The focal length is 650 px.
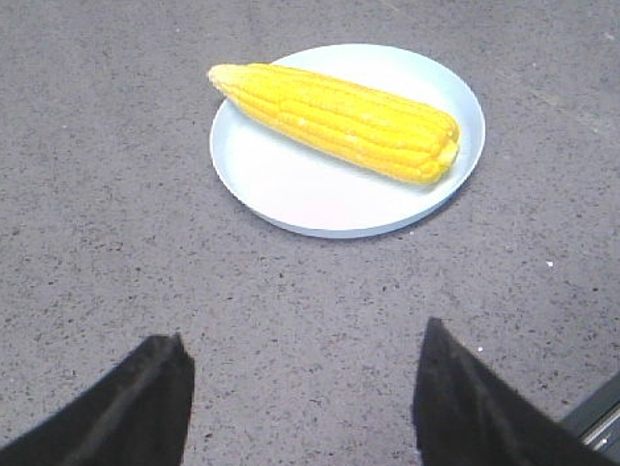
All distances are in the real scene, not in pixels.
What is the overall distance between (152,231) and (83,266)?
0.155 ft

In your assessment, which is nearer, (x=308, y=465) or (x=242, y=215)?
(x=308, y=465)

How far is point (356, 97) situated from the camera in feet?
1.34

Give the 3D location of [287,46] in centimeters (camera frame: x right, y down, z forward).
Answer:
(-1.9, -15.3, 53.6)

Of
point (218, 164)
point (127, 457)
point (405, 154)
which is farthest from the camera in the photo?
point (218, 164)

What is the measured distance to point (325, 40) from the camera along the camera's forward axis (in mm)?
538

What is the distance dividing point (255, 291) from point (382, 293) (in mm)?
74

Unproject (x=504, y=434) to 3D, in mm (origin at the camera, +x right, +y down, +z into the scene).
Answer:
(25, 26, 85)

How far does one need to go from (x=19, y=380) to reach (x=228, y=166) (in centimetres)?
18.0

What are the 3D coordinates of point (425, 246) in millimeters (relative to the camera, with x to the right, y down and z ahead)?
(69, 8, 391)

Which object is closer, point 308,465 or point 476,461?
point 476,461

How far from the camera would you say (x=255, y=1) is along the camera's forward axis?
584mm

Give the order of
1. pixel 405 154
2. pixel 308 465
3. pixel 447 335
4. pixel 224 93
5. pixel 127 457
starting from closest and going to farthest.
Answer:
pixel 127 457, pixel 447 335, pixel 308 465, pixel 405 154, pixel 224 93

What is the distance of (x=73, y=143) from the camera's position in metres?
0.48

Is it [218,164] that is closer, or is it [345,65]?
[218,164]

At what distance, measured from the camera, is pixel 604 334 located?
34.5 cm

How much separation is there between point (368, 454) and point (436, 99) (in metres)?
0.26

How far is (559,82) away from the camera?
47.7 cm

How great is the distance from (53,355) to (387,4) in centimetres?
39.3

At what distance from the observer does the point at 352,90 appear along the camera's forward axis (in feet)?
1.35

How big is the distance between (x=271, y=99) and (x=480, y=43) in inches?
7.61

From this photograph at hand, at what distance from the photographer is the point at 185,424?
0.386 ft

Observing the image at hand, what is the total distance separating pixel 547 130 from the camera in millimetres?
446
